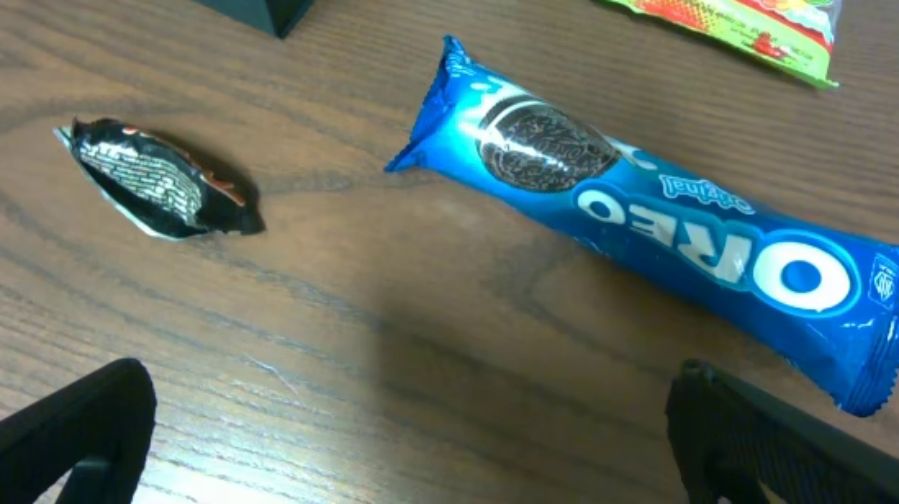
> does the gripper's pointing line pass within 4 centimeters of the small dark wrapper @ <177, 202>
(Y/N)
N
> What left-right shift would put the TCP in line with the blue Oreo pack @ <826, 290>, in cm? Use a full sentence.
Measured sideways from the fingers, the position of the blue Oreo pack @ <826, 290> is 12.8 centimeters right.
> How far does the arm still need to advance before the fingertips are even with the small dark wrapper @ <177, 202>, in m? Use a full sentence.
The approach depth from the fingertips to the small dark wrapper @ <177, 202> is about 0.100 meters.
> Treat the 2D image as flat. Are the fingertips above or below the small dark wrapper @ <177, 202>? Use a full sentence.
In the 2D image, the fingertips are below the small dark wrapper @ <177, 202>.
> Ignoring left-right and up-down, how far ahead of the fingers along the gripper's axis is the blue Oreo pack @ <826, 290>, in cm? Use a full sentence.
Depth-wise, along the approach, the blue Oreo pack @ <826, 290> lies in front of the fingers by 6.6 centimeters.
